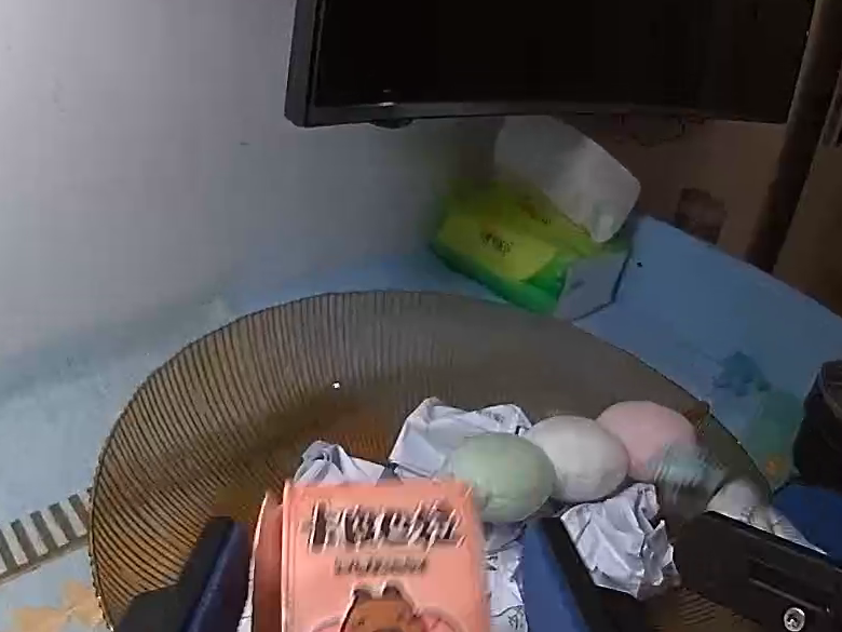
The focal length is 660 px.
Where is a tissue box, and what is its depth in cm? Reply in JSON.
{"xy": [503, 237], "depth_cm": 49.7}
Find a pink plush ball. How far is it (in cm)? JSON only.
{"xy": [647, 427], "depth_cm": 26.4}
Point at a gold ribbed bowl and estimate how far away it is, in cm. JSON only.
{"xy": [227, 417], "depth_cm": 28.3}
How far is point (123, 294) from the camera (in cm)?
37.0
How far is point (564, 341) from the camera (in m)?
0.330
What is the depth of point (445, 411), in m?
0.311
